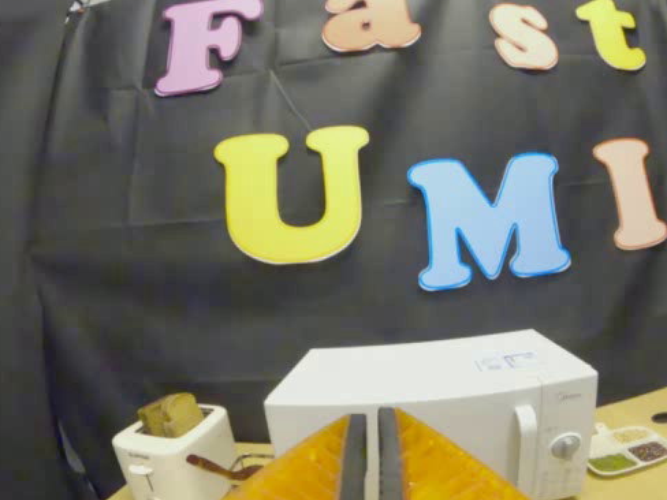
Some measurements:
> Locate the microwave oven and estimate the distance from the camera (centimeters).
(472,394), 50.2 cm
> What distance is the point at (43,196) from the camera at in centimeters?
91.2 cm.
